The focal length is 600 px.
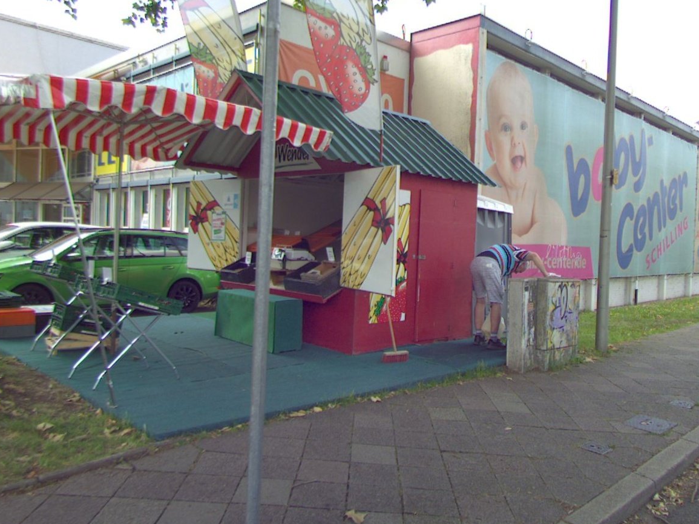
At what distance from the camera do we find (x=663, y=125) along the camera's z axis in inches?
983

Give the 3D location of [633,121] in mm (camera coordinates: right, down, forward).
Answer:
(10672, -5074, 21885)

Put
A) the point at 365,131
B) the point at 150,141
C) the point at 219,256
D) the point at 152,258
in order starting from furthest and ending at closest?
the point at 152,258 → the point at 219,256 → the point at 150,141 → the point at 365,131

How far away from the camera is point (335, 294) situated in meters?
6.91

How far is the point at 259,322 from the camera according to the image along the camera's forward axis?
22.3ft

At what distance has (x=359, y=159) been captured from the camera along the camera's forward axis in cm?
643

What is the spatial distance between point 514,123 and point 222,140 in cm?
1063

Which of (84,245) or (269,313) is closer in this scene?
(84,245)

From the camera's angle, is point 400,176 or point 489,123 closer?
point 400,176

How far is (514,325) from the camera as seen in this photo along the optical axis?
6.60 m

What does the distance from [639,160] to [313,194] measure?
17.8m

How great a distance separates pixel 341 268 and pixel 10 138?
3987 millimetres

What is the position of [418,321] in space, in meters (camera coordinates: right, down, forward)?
(0.85, 0.70, 7.32)

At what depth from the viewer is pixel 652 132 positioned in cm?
2338

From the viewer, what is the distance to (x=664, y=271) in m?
24.9

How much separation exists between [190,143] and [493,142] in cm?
988

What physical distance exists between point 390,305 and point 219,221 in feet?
9.59

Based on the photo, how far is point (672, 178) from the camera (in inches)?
993

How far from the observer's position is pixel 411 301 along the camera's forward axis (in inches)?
287

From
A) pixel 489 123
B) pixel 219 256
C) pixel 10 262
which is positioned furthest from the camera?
pixel 489 123

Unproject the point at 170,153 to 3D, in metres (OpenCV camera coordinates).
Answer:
(-2.38, -1.39, 8.12)

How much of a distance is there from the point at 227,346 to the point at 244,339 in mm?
232
